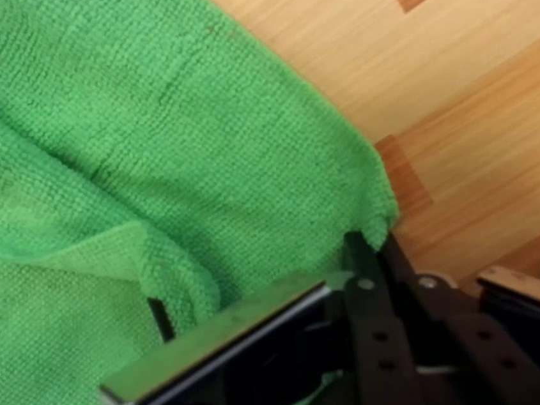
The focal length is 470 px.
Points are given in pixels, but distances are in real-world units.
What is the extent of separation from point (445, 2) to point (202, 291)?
12.6 cm

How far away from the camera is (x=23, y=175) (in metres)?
0.163

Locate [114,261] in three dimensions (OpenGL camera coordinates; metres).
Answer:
(-0.055, -0.021, -0.169)

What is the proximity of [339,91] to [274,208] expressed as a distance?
1.83 inches

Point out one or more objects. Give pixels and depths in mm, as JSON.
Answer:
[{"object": "towel", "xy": [98, 142], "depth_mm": 167}]

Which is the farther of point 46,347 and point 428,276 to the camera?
point 46,347

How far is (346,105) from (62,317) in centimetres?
13.3

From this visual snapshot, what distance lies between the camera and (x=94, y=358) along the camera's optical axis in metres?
0.188

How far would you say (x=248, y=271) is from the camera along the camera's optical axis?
0.571ft

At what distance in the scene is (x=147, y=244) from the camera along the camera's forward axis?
0.536 ft

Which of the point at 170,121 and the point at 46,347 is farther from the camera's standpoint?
the point at 46,347

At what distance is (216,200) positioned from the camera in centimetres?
16.9

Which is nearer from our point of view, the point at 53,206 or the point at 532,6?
the point at 532,6

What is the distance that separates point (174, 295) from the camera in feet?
0.550

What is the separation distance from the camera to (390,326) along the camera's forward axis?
3.90 inches

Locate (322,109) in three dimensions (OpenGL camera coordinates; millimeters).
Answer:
(18, 31, -157)

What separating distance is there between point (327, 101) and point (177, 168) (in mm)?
57

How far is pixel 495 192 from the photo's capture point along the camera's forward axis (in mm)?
161
